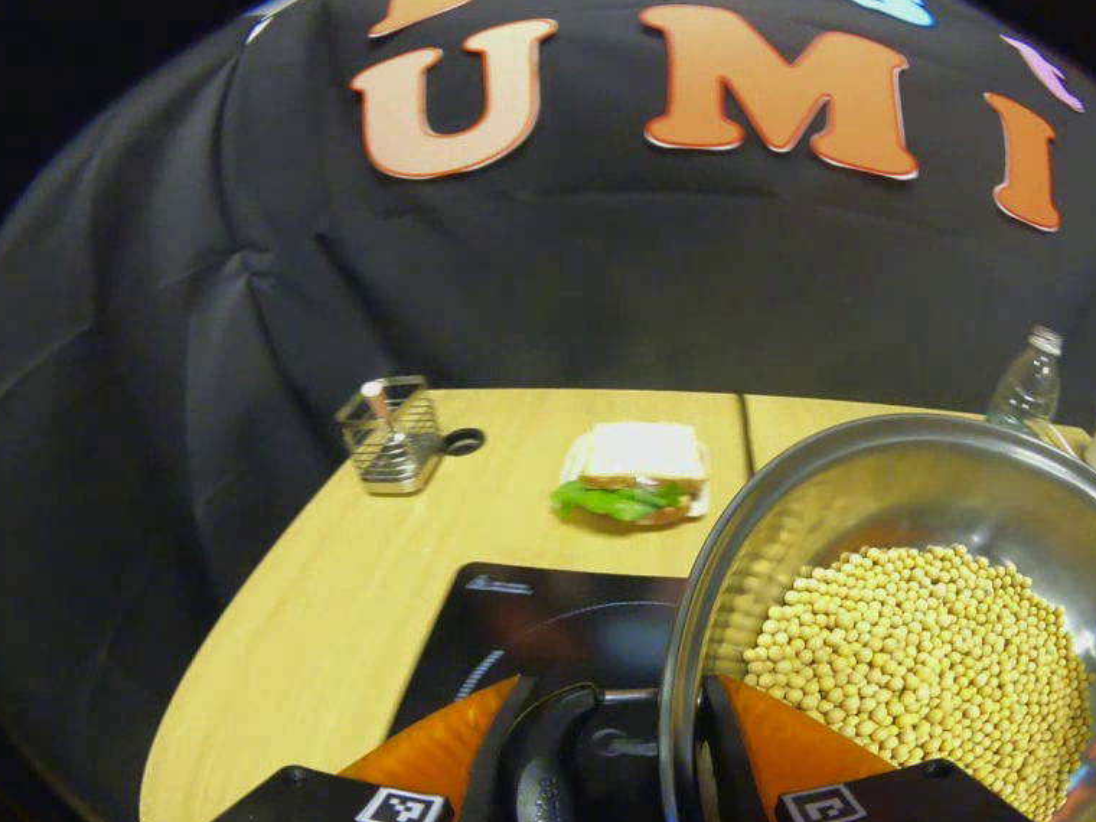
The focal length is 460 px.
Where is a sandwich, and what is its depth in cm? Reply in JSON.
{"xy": [641, 479], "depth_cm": 37.4}
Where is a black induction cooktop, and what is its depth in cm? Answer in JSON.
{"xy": [564, 626], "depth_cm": 29.0}
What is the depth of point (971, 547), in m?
0.20
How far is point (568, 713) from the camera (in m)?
0.12
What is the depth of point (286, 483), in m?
0.64
